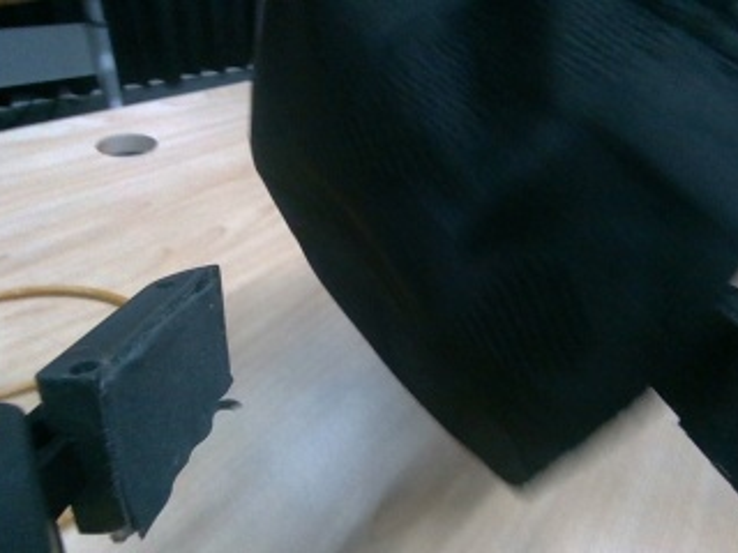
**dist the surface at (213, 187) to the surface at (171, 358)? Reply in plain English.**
They're about 36.0 cm apart.

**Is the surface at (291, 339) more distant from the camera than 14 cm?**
Yes

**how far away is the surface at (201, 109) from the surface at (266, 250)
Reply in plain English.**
It comes to 27.7 cm.

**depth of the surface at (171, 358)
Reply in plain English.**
Roughly 8.2 cm from the viewpoint.

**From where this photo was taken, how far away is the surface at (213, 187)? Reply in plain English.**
Around 41.8 cm.

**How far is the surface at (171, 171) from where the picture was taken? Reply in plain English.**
It's about 43.2 cm away.

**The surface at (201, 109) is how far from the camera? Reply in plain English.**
It's 55.0 cm away.

